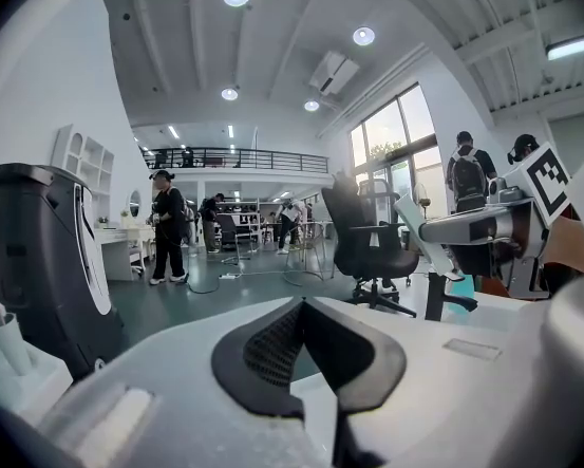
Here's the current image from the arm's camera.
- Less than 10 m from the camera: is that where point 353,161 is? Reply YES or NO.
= YES
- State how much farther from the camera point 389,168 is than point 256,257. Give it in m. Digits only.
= 0.66
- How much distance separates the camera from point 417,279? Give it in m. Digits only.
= 1.65
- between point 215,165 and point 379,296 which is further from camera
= point 215,165
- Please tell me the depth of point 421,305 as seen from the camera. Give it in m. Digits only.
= 1.10
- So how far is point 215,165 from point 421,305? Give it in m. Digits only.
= 6.41
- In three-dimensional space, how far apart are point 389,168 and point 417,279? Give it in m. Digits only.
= 3.76
